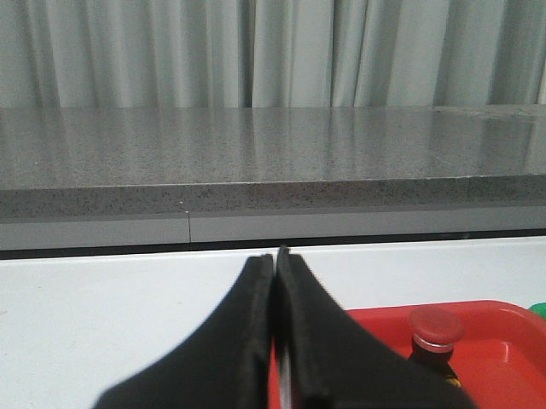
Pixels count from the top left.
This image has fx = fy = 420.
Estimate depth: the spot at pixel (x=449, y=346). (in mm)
Approx. 295 millimeters.
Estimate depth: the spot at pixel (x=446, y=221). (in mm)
Approx. 607 millimeters.
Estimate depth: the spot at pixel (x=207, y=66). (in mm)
Approx. 1034 millimeters.
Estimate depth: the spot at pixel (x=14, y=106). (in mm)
Approx. 1043 millimeters.
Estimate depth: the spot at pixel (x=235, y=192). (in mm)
Approx. 547 millimeters.
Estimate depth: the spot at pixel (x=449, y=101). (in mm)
Approx. 1078 millimeters.
